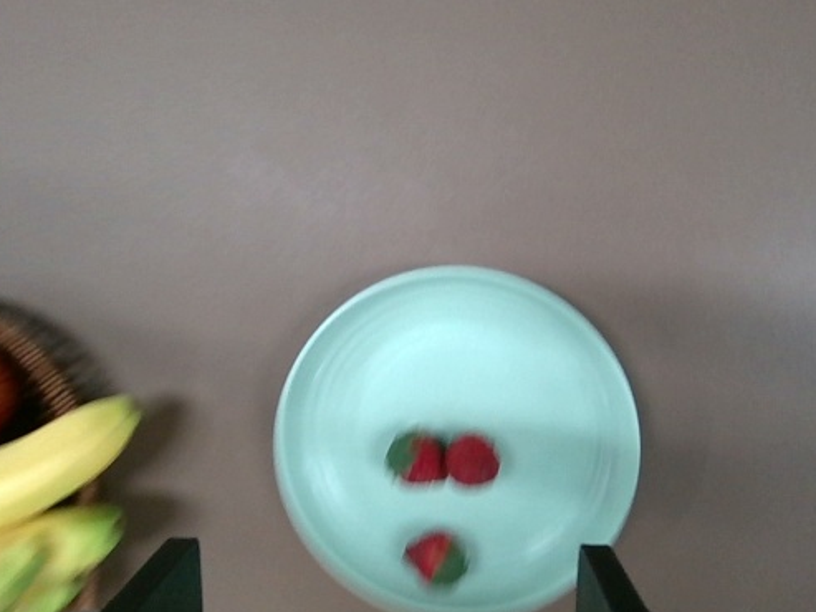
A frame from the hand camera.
[request] Please check if the small red strawberry at pixel (437, 554)'s width goes beyond 10 mm. Yes or no?
[reply] Yes.
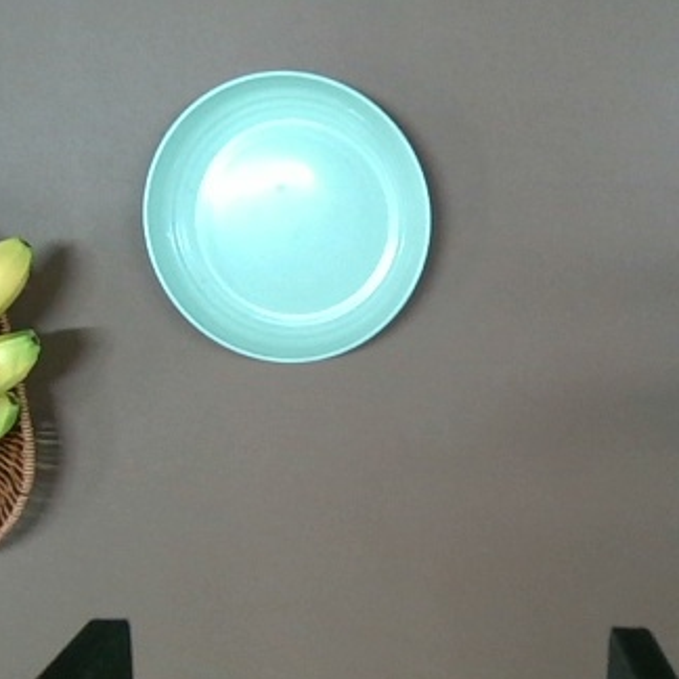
[request] Please check if the plate at pixel (286, 189)'s width goes beyond 470 mm. Yes or no?
[reply] No.
